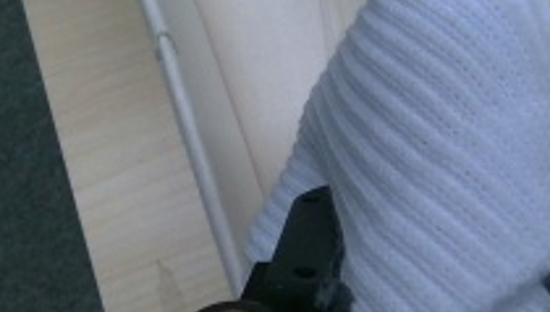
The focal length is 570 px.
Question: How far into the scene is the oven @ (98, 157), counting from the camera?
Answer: There isn't an oven in this view.

Question: Find the cloth. Give the pixel, then the depth in mm.
Answer: (454, 140), 81 mm

Question: Quick check: how far is point (443, 127) from point (362, 208)?
Answer: About 18 mm.

